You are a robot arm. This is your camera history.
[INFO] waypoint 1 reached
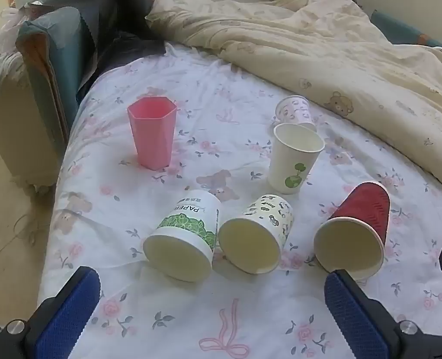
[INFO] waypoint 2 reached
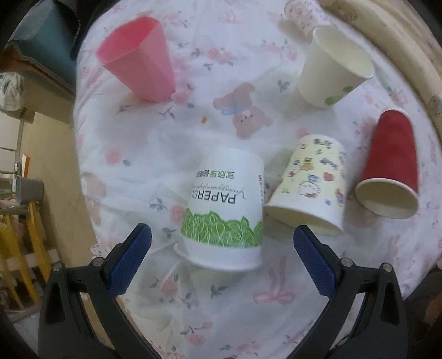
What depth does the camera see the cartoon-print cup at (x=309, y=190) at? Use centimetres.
10.2 cm.
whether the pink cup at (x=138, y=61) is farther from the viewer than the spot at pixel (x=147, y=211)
No.
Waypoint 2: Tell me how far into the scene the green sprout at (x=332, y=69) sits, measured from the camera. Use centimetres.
10.1 cm.
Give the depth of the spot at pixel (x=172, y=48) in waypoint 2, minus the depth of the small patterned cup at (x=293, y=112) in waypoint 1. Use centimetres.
-26.9 cm.
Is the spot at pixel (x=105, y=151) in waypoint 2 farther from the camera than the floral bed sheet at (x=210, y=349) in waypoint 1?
No.
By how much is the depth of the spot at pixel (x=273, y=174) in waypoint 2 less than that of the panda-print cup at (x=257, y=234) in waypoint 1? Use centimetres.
8.5 cm.
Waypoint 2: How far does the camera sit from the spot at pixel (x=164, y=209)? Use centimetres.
16.0 cm.
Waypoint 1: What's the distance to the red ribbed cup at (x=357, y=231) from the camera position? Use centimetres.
24.4 cm.
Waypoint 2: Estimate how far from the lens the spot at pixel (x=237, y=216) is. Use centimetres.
10.5 cm.
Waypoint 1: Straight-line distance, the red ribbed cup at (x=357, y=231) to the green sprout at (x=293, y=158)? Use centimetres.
12.2 cm.
